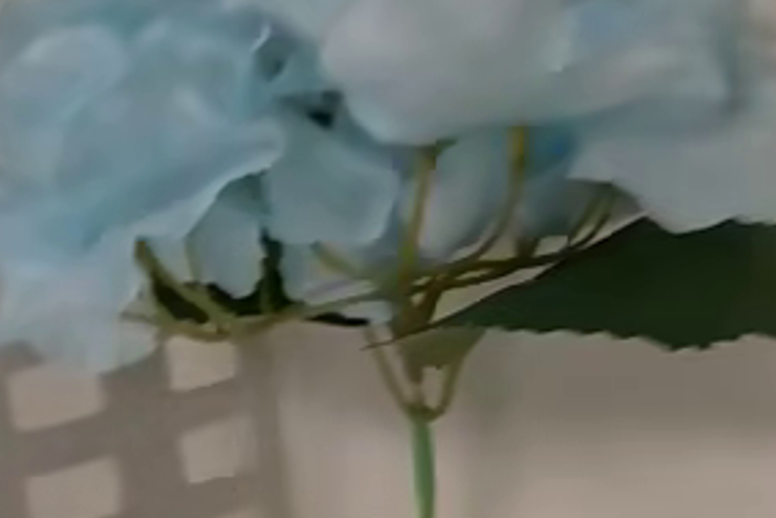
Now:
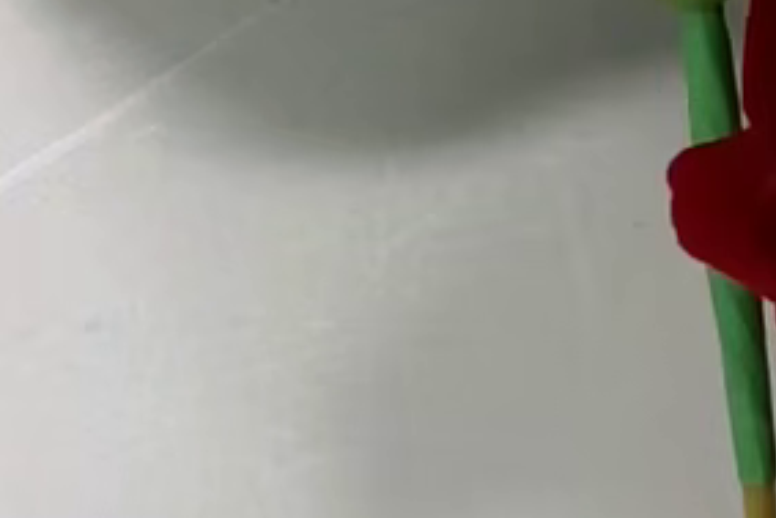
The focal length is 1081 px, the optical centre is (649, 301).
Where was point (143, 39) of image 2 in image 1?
out of view
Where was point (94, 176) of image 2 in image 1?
out of view
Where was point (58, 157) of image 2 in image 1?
out of view
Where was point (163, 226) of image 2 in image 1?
out of view
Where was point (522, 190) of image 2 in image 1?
out of view
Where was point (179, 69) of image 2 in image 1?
out of view
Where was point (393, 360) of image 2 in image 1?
out of view
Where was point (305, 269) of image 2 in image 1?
out of view
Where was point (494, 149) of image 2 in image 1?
out of view
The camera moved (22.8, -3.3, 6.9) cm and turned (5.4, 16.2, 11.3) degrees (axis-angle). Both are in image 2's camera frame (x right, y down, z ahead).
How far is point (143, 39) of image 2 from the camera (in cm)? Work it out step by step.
In image 1: out of view, so can't triangulate
Estimated depth ≈ 13.5 cm
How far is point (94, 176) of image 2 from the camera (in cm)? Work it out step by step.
In image 1: out of view, so can't triangulate
Estimated depth ≈ 13.8 cm
